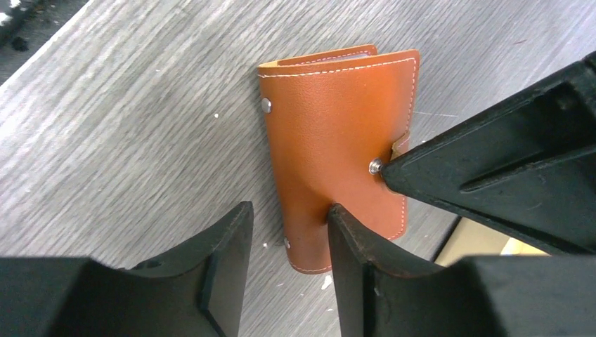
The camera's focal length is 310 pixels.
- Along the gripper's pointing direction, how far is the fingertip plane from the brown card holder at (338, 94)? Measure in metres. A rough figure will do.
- About 0.02 m.
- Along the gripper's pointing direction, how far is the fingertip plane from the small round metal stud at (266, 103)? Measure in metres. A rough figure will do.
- About 0.02 m.
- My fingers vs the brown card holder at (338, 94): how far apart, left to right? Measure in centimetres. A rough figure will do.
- About 2 cm right, I think.
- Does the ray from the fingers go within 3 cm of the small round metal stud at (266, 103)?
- Nope
